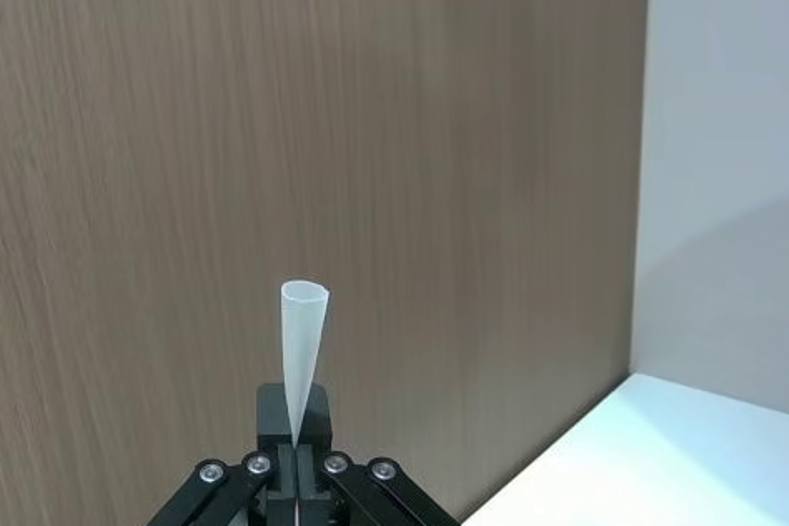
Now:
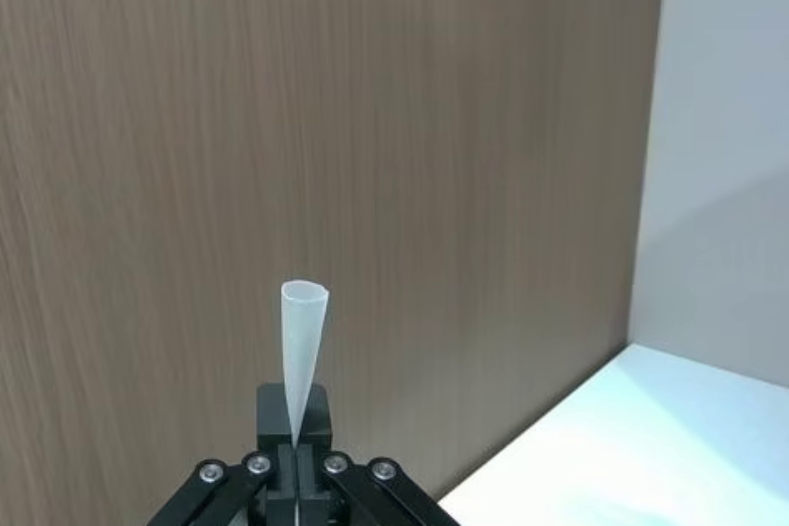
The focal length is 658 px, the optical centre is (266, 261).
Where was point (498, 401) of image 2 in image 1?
[502, 434]
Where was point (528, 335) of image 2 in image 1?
[529, 368]
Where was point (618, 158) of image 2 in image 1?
[612, 192]
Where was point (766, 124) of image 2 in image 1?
[754, 156]
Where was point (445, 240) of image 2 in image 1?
[443, 280]
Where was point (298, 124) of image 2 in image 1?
[298, 177]
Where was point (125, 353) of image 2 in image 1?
[137, 403]
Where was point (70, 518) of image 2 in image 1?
out of view
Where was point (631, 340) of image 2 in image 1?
[634, 369]
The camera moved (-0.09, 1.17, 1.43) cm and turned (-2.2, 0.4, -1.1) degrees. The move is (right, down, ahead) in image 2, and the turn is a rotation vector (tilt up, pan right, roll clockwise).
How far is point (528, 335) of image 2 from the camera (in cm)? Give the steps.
Same point in image 1: (529, 368)
Lens distortion: small
Corrected for the turn = (529, 368) rotated by (2.2, -0.4, 1.1) degrees = (520, 347)
Disparity in y = 347 - 335 = 12 px
Pixels from centre = 347 - 261 = 86 px
Depth = (focal length · move down - pixels from centre · move ahead) / disparity = (658 · 1.17 - 86 · 1.43) / 12 = (769.86 - 122.98) / 12 = 646.88 / 12 = 53.9 cm
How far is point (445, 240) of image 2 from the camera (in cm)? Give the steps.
Same point in image 1: (443, 280)
Lens distortion: small
Corrected for the turn = (443, 280) rotated by (2.2, -0.4, 1.1) degrees = (438, 258)
Disparity in y = 258 - 240 = 18 px
Pixels from centre = 258 - 261 = -3 px
Depth = (focal length · move down - pixels from centre · move ahead) / disparity = (658 · 1.17 - (-3) · 1.43) / 18 = (769.86 - (-4.29)) / 18 = 774.15 / 18 = 43.0 cm
